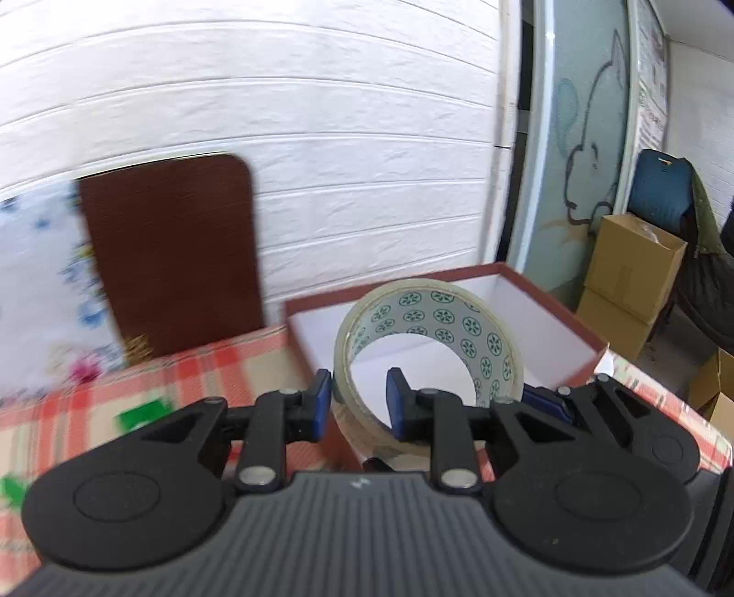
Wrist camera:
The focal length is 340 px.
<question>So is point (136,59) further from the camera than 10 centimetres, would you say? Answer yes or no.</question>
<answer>yes</answer>
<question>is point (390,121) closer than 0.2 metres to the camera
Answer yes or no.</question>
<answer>no</answer>
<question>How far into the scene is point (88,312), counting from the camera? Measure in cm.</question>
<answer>31.5 centimetres</answer>
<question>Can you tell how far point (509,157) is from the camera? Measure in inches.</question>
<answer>24.0 inches</answer>
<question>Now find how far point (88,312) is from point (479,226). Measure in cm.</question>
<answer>69.9 centimetres</answer>
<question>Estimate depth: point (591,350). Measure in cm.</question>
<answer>29.2 centimetres</answer>
